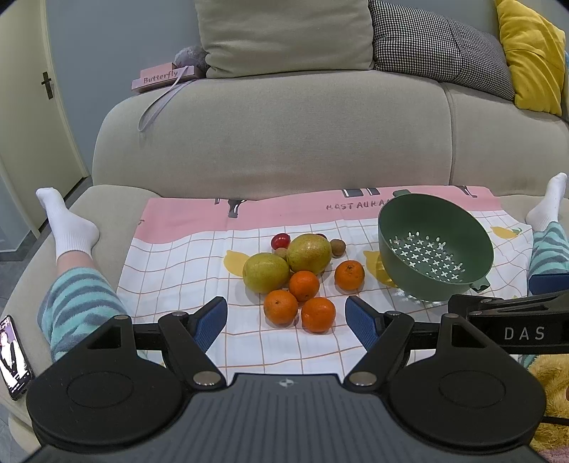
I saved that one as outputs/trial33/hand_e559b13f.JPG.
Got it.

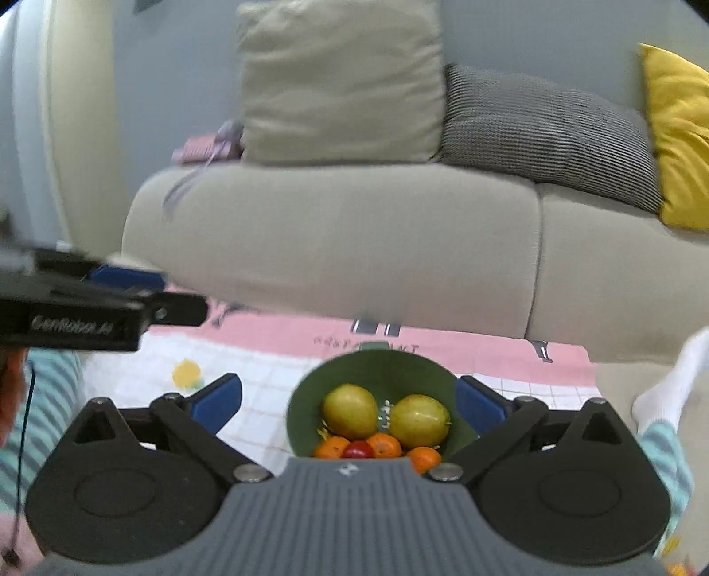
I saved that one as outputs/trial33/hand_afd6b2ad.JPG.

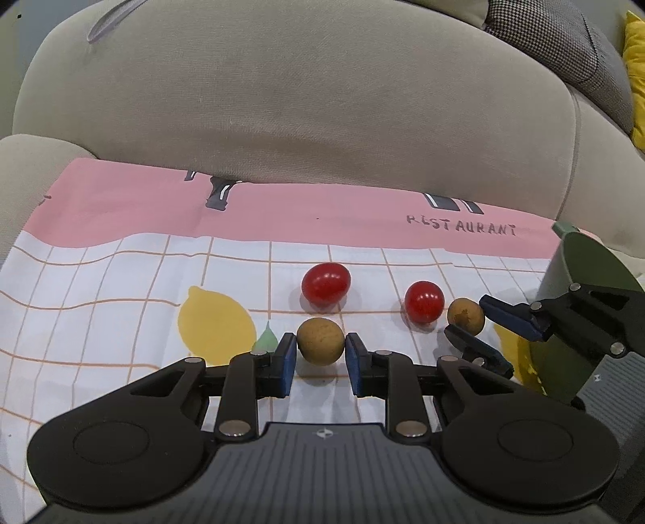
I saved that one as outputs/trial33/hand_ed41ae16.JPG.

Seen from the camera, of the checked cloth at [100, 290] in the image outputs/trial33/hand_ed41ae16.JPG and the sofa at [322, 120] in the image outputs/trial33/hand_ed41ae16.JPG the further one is the sofa.
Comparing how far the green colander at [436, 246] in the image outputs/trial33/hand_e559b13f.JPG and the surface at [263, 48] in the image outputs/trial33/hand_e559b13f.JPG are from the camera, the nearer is the green colander at [436, 246] in the image outputs/trial33/hand_e559b13f.JPG.
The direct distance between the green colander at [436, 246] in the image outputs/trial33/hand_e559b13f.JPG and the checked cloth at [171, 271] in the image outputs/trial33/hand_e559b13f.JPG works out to 19 in.
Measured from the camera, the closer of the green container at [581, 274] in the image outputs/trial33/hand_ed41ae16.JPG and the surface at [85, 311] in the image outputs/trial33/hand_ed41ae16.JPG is the surface at [85, 311] in the image outputs/trial33/hand_ed41ae16.JPG.
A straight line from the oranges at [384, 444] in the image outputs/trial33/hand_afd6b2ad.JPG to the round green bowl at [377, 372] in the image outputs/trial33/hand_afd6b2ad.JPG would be 4 in long.
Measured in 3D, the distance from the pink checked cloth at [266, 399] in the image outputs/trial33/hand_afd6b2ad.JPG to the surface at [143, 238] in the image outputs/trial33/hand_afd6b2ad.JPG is 22 in.
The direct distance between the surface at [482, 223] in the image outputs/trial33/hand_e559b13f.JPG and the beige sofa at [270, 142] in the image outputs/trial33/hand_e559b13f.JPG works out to 20 in.
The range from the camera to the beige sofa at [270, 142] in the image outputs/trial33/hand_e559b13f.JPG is 22 in.
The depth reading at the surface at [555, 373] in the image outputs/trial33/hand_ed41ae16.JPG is 6 in.
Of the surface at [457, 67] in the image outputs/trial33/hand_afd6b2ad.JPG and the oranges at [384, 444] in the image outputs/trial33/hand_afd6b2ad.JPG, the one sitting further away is the surface at [457, 67] in the image outputs/trial33/hand_afd6b2ad.JPG.
